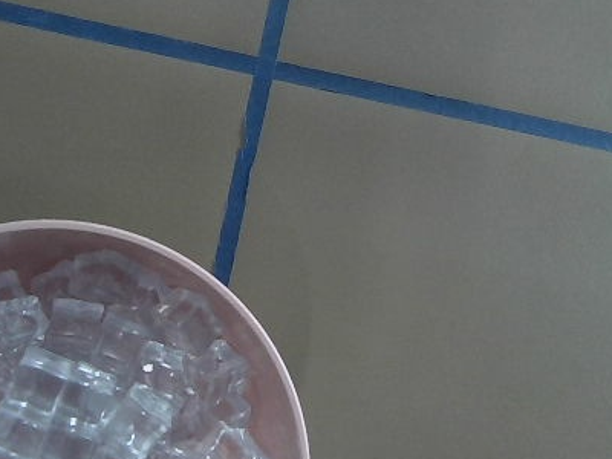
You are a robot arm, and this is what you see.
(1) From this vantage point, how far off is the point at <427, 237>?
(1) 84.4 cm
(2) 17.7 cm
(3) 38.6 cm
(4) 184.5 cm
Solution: 3
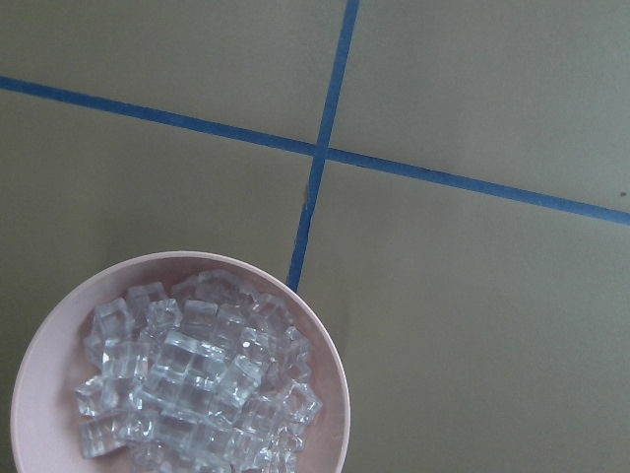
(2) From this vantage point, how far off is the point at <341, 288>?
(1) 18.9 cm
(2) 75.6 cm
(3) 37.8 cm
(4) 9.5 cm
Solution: 3
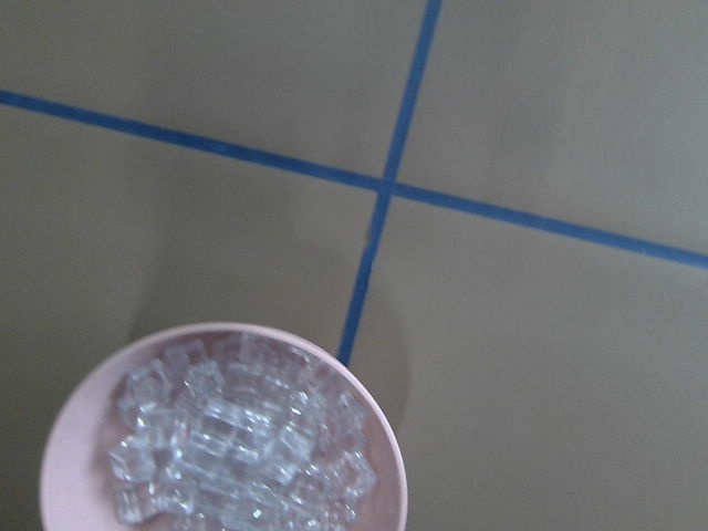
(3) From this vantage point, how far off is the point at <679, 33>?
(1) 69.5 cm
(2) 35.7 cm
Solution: 2
